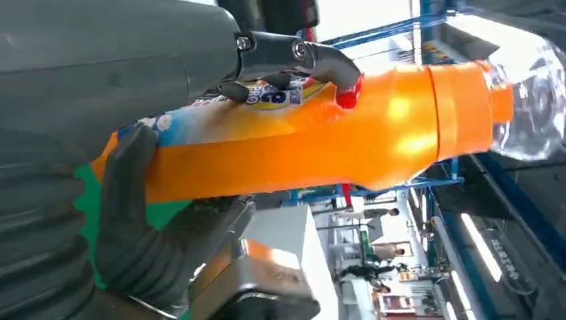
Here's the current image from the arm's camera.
**Question:** is the camera less than 200 millimetres away from the point at (x=92, y=216)
Return a boolean.
**Answer:** false

